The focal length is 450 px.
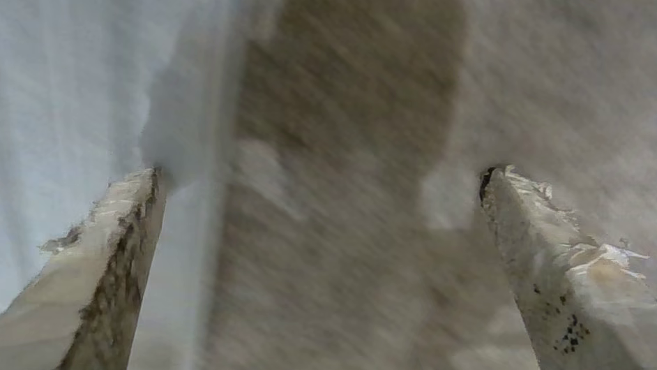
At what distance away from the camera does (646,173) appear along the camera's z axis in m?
0.144

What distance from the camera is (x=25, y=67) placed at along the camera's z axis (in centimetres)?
12.0

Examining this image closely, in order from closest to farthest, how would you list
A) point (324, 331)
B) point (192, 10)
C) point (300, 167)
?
1. point (192, 10)
2. point (300, 167)
3. point (324, 331)

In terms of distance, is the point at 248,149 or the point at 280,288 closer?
the point at 248,149

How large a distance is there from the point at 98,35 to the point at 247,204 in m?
0.065

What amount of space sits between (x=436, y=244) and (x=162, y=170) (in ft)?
0.306

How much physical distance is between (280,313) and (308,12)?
4.23 inches

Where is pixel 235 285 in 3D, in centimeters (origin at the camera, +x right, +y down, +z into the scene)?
(-3.4, 3.7, 16.2)

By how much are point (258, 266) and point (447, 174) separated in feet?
0.233

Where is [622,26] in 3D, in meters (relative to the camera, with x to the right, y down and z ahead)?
(0.074, -0.040, 0.123)

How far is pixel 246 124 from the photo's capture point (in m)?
0.132

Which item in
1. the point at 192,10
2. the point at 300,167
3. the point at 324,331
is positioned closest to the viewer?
the point at 192,10

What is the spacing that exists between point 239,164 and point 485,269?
92 millimetres

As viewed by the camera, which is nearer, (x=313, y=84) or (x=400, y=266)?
(x=313, y=84)

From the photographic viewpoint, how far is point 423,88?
0.128 m

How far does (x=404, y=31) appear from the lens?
0.121 m

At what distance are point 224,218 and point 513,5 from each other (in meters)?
0.102

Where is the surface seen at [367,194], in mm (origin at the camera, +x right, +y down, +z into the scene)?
(12, 3, 144)

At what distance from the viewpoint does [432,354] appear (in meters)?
0.183

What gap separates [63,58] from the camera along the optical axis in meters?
0.120

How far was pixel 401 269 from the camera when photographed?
0.525ft

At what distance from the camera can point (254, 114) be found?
0.130 metres
